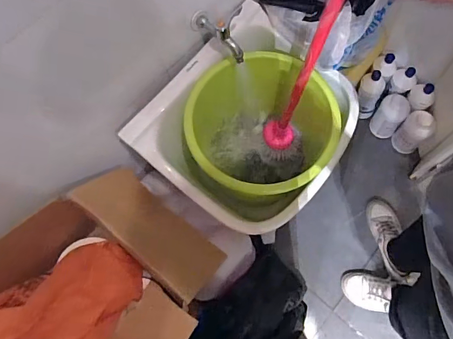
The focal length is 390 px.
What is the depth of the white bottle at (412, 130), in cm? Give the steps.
Edges: (430, 113), (397, 152)
Physical size ≈ 16.7 cm
Size in pixels = sqrt((430 - 397)^2 + (152 - 113)^2) = 51 px
Distance = focal length * physical size / size in pixels = 390 * 16.7 / 51 = 127.7 cm
